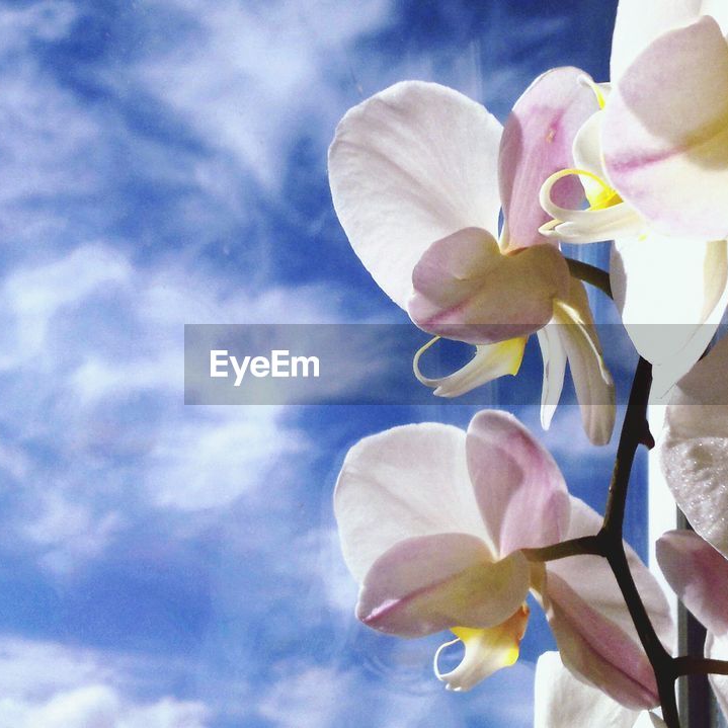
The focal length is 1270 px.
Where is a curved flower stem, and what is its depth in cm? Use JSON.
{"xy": [623, 566], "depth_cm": 27.3}
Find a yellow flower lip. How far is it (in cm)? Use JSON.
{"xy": [483, 650], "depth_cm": 29.4}
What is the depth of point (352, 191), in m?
0.287
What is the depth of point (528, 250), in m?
0.265
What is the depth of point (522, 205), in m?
0.260
